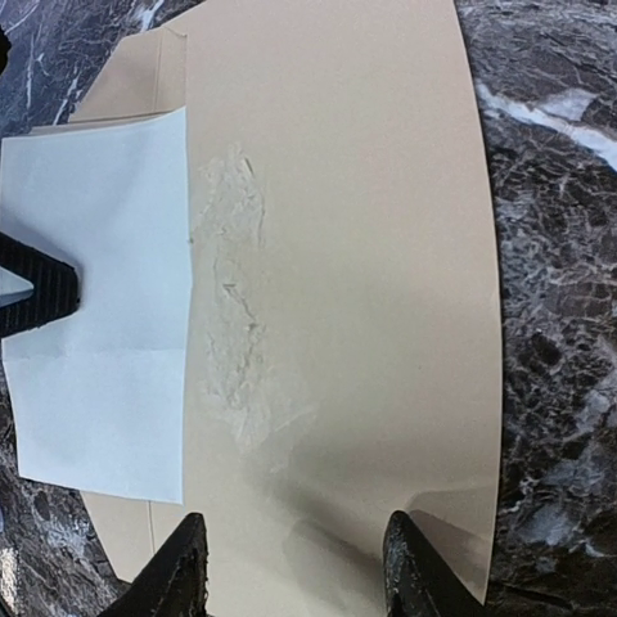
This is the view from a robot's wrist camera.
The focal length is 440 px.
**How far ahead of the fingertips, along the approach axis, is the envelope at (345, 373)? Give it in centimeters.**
About 2.5 centimeters.

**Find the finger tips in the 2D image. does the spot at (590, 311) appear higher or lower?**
Higher.

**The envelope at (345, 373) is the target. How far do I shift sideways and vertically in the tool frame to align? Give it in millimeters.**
Right by 12 millimeters, up by 29 millimeters.

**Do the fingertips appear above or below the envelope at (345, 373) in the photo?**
Below.

